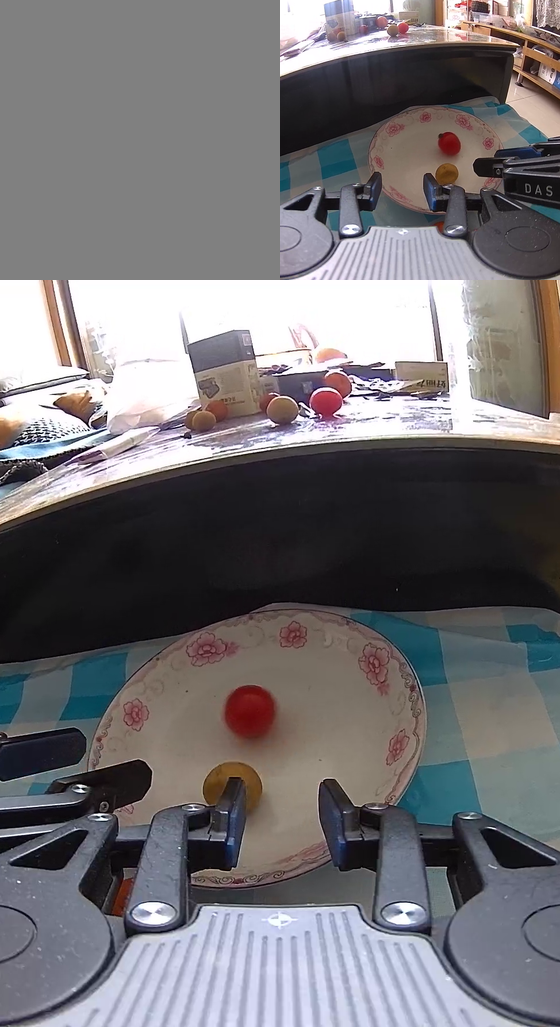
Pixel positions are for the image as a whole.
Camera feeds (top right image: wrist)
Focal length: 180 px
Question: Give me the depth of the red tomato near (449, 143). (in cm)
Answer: around 22.8 cm

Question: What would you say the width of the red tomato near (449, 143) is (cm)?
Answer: around 2.9 cm

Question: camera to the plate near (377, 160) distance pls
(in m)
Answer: around 0.223 m

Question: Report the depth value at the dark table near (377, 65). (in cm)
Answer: around 22.3 cm

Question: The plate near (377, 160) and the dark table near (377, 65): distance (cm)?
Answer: around 12.6 cm

